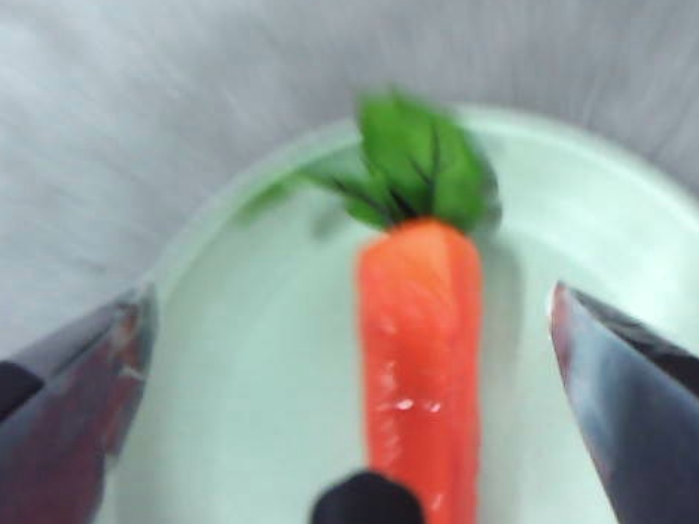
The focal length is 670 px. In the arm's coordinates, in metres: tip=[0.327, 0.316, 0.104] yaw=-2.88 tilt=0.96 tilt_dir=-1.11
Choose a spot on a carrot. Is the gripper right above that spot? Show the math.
Carrot: pixel (418, 353)
Where the gripper would land: (411, 377)
Offset right in the picture ≈ 0.003 m
Offset up in the picture ≈ 0.007 m
Picture right, in the arm's axes = (cos(yaw), sin(yaw)) = (cos(-2.88), sin(-2.88)) = (-0.966, -0.259)
Picture up, in the arm's axes = (-sin(yaw), cos(yaw)) = (0.259, -0.966)
Move = offset right × picture right + offset up × picture up = 0.003 × (-0.966, -0.259) + 0.007 × (0.259, -0.966) = (-0.001, -0.008) m
Goal = tip + move = (0.327, 0.316) + (-0.001, -0.008) = (0.326, 0.308) m
Distance to move = √((-0.001)² + (-0.008)²) = 0.008 m
Lined up (within 0.02 m)? 0.008 < 0.02, so yes
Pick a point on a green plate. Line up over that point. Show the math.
Green plate: pixel (240, 381)
Where the gripper would land: (411, 377)
Offset right in the picture ≈ -0.065 m
Offset up in the picture ≈ 0.011 m
Picture right, in the arm's axes = (cos(yaw), sin(yaw)) = (cos(-2.88), sin(-2.88)) = (-0.966, -0.259)
Picture up, in the arm's axes = (-sin(yaw), cos(yaw)) = (0.259, -0.966)
Move = offset right × picture right + offset up × picture up = -0.065 × (-0.966, -0.259) + 0.011 × (0.259, -0.966) = (0.066, 0.006) m
Goal = tip + move = (0.327, 0.316) + (0.066, 0.006) = (0.393, 0.322) m
Distance to move = √(0.066² + 0.006²) = 0.066 m
Already lined up (within 0.02 m)? 0.066 ≥ 0.02, so no
